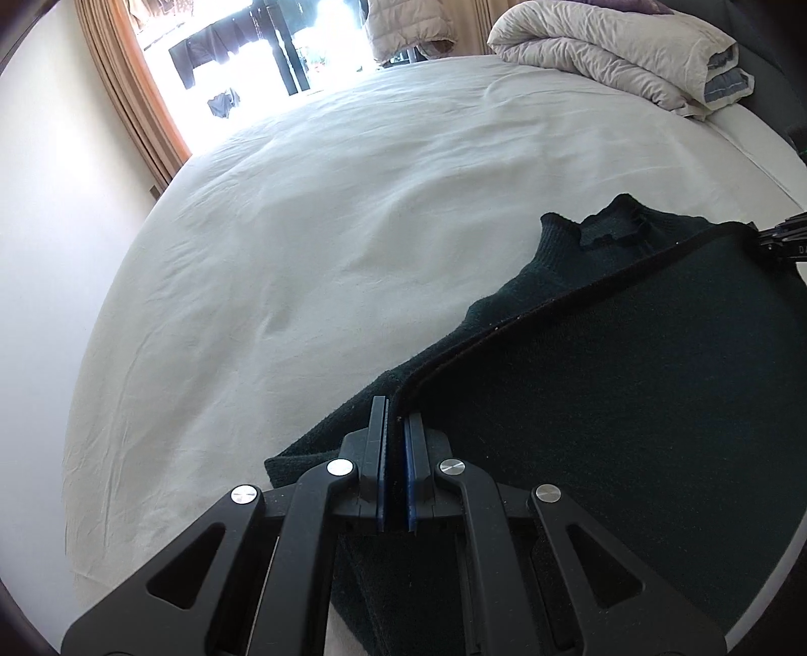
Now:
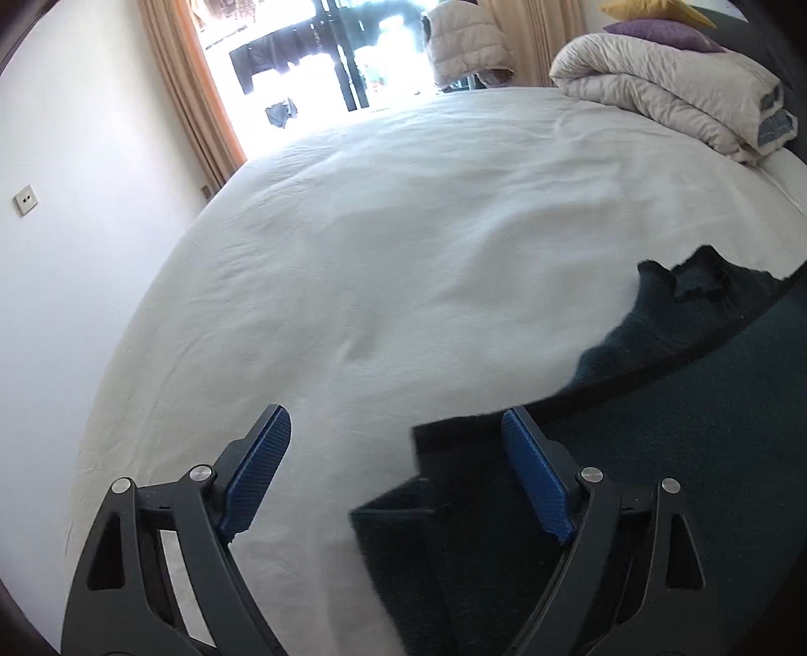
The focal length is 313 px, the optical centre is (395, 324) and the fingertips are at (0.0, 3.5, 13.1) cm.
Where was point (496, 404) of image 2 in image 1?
[386, 357]
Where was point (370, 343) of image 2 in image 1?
[286, 316]
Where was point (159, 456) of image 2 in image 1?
[127, 443]
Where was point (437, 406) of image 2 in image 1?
[337, 363]
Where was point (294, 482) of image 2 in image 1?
[230, 441]
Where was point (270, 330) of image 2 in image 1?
[207, 317]
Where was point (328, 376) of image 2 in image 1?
[253, 349]
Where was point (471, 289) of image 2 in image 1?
[375, 257]
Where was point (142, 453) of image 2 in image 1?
[114, 443]
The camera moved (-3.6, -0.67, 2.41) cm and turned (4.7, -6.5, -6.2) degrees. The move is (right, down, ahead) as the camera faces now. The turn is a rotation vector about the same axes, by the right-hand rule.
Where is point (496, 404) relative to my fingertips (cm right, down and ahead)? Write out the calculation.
In image 1: (386, 357)
Lens distortion: too large to triangulate
Depth by eye ≈ 14.6 cm
Right of the camera ≈ 5.0 cm
Down from the camera ≈ 4.0 cm
Offset = (right, down, depth) − fingertips = (5.0, 4.0, 14.6) − (0.0, 3.5, 13.1) = (5.0, 0.5, 1.5) cm
Between the fingers? no
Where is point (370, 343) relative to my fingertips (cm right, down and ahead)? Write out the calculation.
In image 1: (286, 316)
Lens distortion: too large to triangulate
Depth by eye ≈ 19.1 cm
Right of the camera = (x − centre x) × depth / focal length = (370 − 395) × 19.1 / 313 = -1.5 cm
Down from the camera = (y − centre y) × depth / focal length = (343 − 324) × 19.1 / 313 = 1.2 cm
Offset = (right, down, depth) − fingertips = (-1.5, 1.2, 19.1) − (0.0, 3.5, 13.1) = (-1.5, -2.3, 6.0) cm
Between the fingers? no
